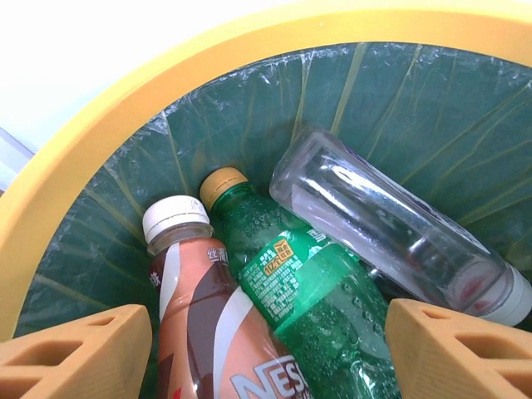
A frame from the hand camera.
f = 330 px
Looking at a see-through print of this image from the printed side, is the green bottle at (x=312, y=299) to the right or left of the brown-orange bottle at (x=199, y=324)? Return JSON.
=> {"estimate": "right"}
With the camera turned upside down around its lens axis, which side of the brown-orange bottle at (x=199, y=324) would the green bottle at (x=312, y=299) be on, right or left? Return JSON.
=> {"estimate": "left"}
